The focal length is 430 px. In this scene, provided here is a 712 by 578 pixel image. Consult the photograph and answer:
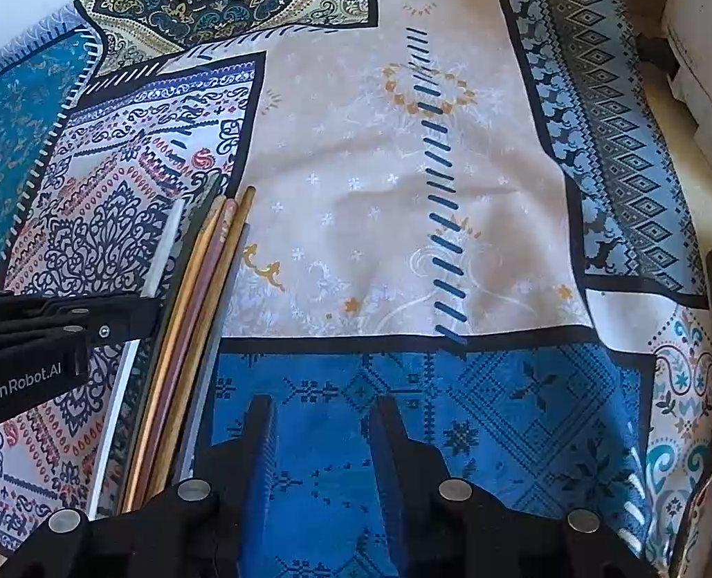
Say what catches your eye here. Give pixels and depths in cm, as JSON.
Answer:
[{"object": "patterned patchwork cloth", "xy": [400, 193], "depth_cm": 19.6}]

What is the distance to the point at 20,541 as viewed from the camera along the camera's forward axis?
15.0cm

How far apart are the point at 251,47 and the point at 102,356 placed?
21.5cm

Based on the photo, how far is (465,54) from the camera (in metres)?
0.232

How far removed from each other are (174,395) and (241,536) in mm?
123

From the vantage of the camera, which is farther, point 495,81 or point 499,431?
point 495,81

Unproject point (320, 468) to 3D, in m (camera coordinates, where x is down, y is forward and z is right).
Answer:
(0.070, 0.157, -0.013)

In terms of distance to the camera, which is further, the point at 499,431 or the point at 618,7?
the point at 618,7

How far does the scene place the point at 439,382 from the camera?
164 millimetres

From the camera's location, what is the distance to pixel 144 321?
0.566ft

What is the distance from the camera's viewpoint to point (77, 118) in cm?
26.3

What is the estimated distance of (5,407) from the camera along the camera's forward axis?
8.2 cm

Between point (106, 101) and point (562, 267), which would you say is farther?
point (106, 101)

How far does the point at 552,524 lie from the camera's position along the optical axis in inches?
2.69

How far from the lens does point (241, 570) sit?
0.193 feet

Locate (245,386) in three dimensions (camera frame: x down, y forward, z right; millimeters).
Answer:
(41, 172, -46)

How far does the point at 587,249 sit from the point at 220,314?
168mm

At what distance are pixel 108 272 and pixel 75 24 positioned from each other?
0.262 metres
